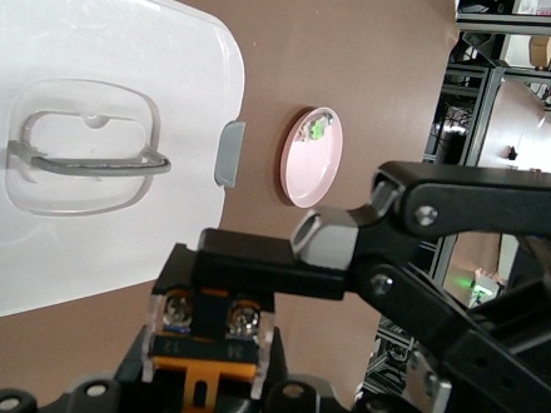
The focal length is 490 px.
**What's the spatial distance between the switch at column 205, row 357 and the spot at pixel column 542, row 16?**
1.398 m

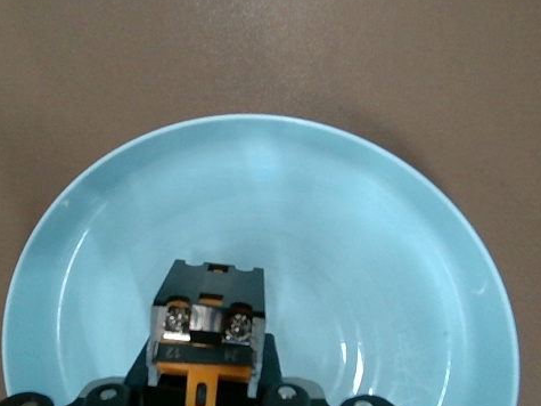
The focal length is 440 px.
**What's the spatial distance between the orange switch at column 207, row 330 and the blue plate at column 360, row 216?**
0.078 m

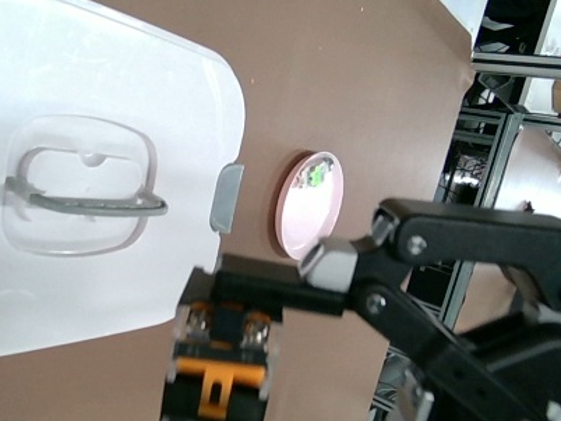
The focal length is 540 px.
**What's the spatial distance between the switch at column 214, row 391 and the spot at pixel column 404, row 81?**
1.070 m

